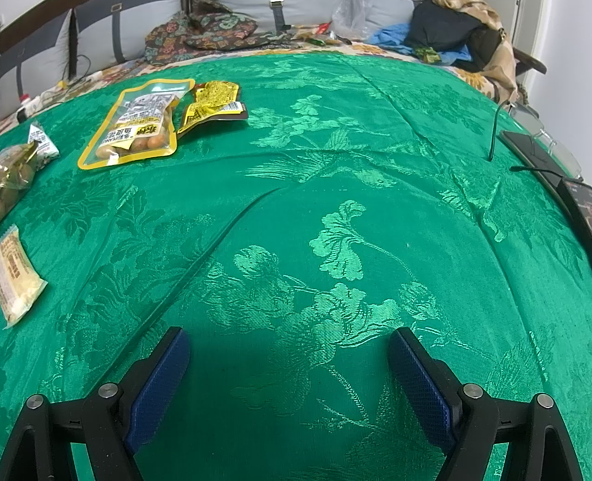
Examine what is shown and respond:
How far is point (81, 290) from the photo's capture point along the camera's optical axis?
5.08 inches

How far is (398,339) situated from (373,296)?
0.098ft

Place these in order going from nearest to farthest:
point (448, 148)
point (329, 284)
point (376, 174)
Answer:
point (329, 284) → point (376, 174) → point (448, 148)

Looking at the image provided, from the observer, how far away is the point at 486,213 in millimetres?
173

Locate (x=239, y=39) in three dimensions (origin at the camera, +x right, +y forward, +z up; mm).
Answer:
(-177, 757, 665)

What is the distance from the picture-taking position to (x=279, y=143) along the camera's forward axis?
0.219 metres

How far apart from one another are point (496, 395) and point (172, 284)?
170mm

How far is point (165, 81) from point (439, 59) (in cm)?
90.9

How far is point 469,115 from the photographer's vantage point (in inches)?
11.56

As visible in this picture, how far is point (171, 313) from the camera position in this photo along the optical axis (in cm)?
12.4

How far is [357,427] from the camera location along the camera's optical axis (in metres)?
0.093

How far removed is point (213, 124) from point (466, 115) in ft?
0.988

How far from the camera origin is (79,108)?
343 millimetres

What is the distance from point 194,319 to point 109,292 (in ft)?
0.181

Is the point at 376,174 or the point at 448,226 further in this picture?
the point at 376,174

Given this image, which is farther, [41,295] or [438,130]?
[438,130]

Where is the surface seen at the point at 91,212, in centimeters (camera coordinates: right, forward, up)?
(-15.0, 17.1, 2.3)

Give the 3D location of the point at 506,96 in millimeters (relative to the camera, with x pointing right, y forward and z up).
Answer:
(774, 737, 541)

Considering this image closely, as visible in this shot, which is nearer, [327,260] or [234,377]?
[234,377]

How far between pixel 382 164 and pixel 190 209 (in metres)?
0.139

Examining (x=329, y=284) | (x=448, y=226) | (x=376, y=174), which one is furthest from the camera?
(x=376, y=174)

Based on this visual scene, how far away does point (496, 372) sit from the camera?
10.2 centimetres

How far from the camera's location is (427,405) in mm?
71
